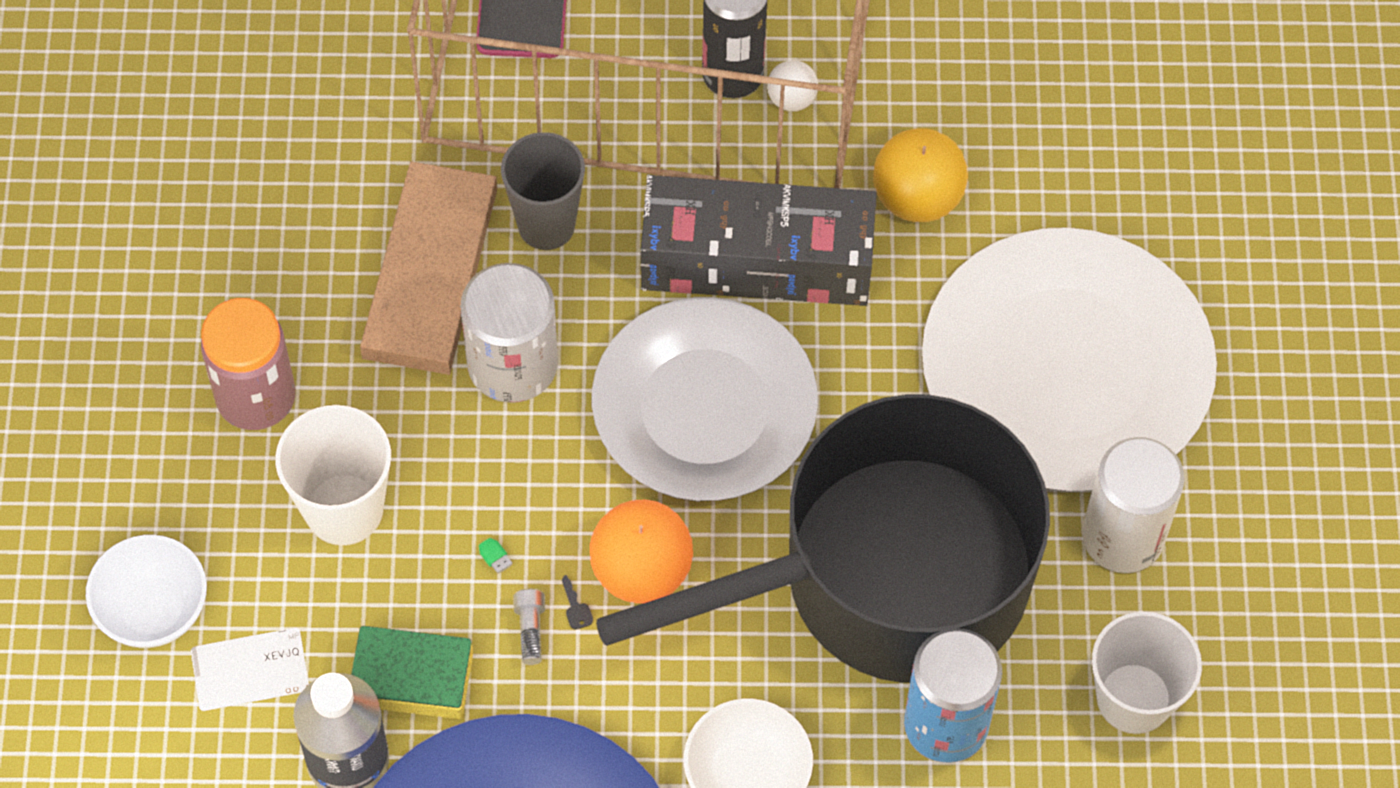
<question>I'd like to know the distance between the ball located at x=793, y=94 and the card located at x=249, y=669. A rough figure will do. Say it as you would aloud.</question>
<answer>sixty-seven centimetres</answer>
<question>Length of the straight line joining the jar located at x=247, y=364 and point x=800, y=206? A rough figure will do. Say it as you would aloud.</question>
<answer>forty-seven centimetres</answer>
<question>From the camera, how far is the plug located at x=494, y=555? A rough figure will do. Say it as you would aloud.</question>
<answer>two hundred seventy centimetres</answer>
<question>What's the z-distance of the ball located at x=793, y=94 from the camera? A rough figure will do. Say it as you would aloud.</question>
<answer>two hundred eighty-six centimetres</answer>
<question>For this image, determine the depth of the card located at x=249, y=669. A rough figure will do. Say it as you would aloud.</question>
<answer>two hundred sixty-six centimetres</answer>
